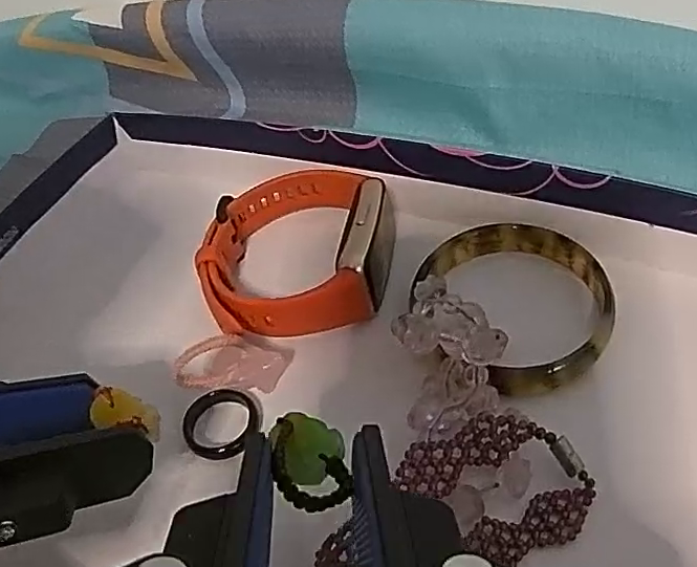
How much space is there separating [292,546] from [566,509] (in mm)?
68

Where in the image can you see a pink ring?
[229, 360]

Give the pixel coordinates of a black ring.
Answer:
[223, 426]

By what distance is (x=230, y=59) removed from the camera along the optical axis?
31.2 cm

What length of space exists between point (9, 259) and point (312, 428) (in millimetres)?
166

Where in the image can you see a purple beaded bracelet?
(486, 486)

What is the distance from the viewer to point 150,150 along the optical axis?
26.7cm

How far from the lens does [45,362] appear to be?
8.14 inches

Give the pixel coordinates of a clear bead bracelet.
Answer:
(444,346)

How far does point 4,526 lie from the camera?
0.103 m

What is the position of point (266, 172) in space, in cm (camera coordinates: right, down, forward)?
(-3.1, -4.3, 24.5)

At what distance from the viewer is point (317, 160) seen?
0.756 feet

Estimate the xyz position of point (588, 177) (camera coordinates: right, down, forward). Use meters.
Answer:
(0.074, -0.032, 0.186)

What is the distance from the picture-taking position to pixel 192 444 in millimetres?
172

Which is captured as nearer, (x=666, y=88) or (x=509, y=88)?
(x=666, y=88)

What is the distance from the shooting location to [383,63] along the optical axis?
0.275 metres

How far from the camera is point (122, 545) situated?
156mm

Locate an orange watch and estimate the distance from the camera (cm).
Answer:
[295,270], 21.6 cm

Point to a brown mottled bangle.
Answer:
(524,308)

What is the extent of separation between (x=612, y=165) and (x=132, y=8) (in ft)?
0.871

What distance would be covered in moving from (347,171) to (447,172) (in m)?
0.037

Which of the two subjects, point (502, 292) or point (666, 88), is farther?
point (666, 88)

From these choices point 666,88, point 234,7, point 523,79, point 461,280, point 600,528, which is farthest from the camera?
point 234,7
